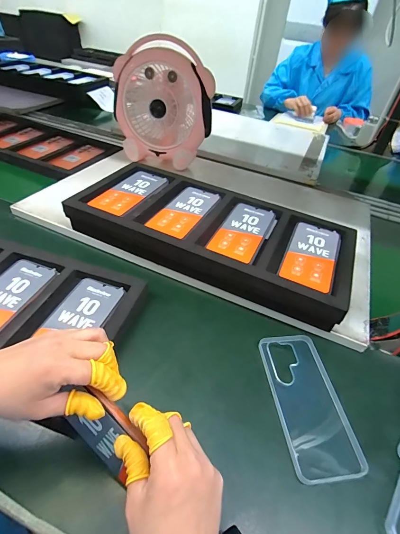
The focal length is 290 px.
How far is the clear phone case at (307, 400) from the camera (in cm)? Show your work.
Edge pixels: (287, 336), (336, 482)
Physical size: about 19.6 cm
Size in the image = sqrt((336 - 287)^2 + (482 - 336)^2) = 154 px
Depth = focal length * physical size / size in the image = 290 * 19.6 / 154 = 36.9 cm
